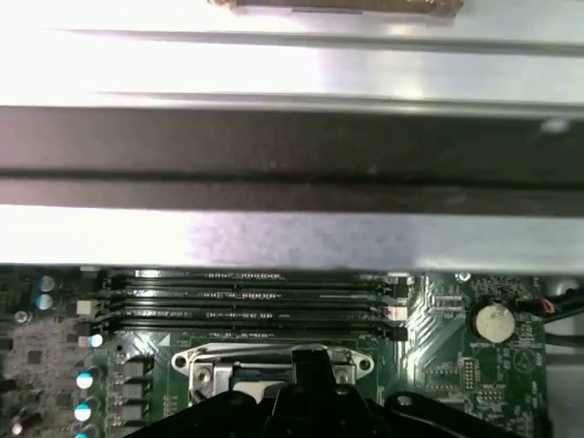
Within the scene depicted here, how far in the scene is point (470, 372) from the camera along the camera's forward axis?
187 mm

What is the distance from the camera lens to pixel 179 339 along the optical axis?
0.185 meters

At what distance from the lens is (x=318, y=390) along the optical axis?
0.370 ft

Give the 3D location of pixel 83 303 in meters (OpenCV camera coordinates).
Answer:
(-0.097, 0.038, 0.168)

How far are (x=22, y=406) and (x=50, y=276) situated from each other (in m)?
0.067

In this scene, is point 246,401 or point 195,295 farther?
point 195,295

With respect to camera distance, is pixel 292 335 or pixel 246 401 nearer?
pixel 246 401

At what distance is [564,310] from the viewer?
199 millimetres

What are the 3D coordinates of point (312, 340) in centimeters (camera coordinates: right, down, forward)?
(1.1, 6.0, 18.3)

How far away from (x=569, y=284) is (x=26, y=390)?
29.9cm

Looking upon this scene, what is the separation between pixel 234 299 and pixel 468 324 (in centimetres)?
12.2

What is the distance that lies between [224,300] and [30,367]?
4.09 inches

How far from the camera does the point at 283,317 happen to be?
0.607ft

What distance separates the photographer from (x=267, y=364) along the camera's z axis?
0.180m

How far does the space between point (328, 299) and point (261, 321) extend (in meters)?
0.036

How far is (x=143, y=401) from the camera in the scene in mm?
179

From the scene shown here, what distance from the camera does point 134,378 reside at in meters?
0.181

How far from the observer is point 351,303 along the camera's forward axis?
0.186m

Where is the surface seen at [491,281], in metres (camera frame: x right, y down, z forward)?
(0.107, 0.031, 0.191)

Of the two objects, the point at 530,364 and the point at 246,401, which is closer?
the point at 246,401

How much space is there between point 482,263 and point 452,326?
80 mm
